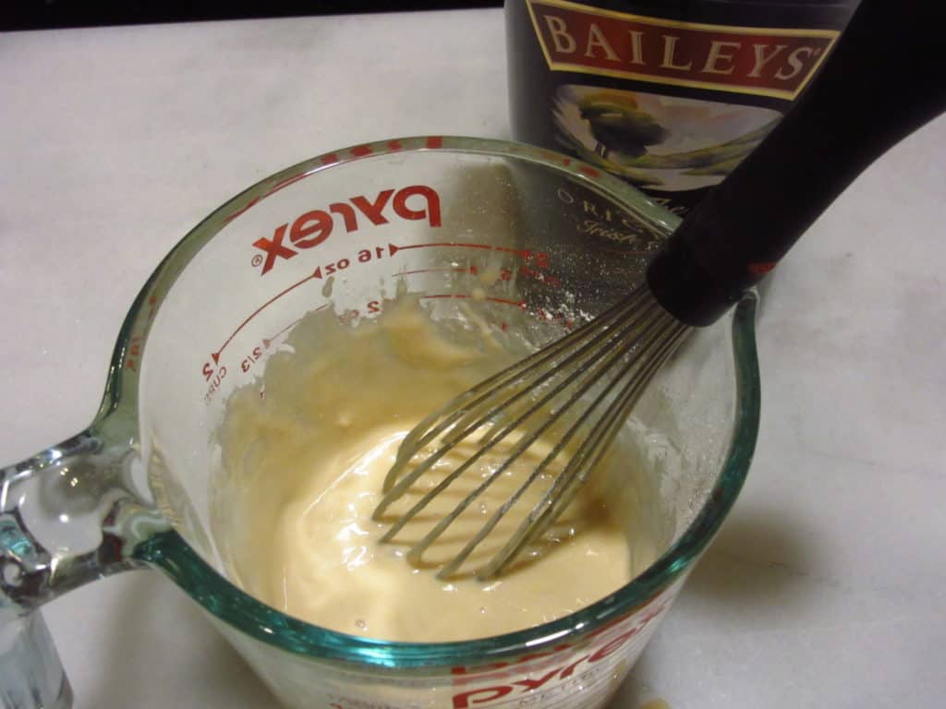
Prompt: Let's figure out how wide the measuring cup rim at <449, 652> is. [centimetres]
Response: The width across the measuring cup rim at <449, 652> works out to 11.8 cm.

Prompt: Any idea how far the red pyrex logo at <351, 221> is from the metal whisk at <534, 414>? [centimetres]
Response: The distance of the red pyrex logo at <351, 221> from the metal whisk at <534, 414> is about 6.4 cm.

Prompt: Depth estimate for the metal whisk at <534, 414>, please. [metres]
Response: From the viewpoint of this photo, the metal whisk at <534, 414> is 0.324 m away.

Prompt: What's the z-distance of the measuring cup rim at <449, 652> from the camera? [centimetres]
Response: Along the camera's viewing axis, the measuring cup rim at <449, 652> is 22.9 cm out.

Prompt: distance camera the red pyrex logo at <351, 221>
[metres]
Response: The camera sees the red pyrex logo at <351, 221> at a depth of 0.318 m.

